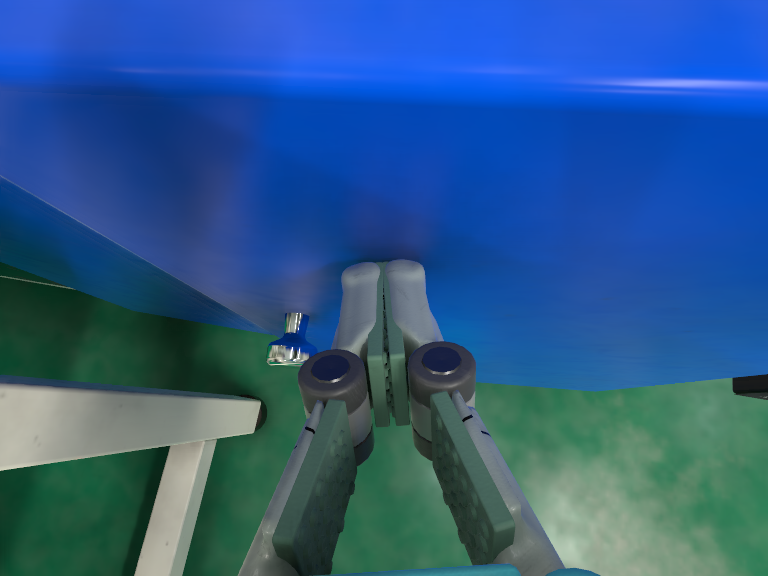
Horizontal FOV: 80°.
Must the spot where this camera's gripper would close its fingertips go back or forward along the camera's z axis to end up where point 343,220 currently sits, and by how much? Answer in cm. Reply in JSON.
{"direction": "back", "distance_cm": 2.0}

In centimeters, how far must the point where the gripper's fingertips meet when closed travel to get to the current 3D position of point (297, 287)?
6.3

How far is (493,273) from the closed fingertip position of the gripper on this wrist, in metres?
0.039

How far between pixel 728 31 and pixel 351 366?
8.5 centimetres

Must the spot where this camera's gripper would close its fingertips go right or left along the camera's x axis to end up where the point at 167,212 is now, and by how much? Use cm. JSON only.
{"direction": "left", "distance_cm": 5.7}

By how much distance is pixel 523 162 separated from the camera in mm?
83

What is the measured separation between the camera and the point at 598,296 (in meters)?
0.164

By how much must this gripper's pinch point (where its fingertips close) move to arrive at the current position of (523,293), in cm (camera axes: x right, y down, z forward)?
(5.0, -0.7, 3.2)

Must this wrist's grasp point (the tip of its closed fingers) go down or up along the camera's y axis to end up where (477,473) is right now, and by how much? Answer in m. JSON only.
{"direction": "down", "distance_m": 0.022}

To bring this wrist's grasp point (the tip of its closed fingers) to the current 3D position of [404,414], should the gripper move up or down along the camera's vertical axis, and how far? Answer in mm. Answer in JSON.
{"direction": "down", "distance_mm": 22}

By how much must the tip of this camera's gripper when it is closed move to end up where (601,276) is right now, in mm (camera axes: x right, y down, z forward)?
(66, -13, 6)

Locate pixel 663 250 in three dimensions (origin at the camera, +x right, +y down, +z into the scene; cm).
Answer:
(7.1, -1.0, 11.8)

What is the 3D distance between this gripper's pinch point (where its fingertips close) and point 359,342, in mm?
28

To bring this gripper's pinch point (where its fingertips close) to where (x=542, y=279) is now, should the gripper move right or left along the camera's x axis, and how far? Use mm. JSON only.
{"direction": "right", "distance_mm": 51}

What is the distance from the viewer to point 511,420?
0.723 metres

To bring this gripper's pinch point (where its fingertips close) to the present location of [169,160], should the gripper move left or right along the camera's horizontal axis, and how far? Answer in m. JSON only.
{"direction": "left", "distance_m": 0.044}

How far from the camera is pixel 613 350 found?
0.275 meters

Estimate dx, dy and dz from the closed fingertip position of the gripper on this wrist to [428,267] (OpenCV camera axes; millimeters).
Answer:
(14, -16, 11)

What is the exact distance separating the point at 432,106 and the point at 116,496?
0.854 meters

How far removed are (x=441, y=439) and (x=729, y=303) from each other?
130 millimetres
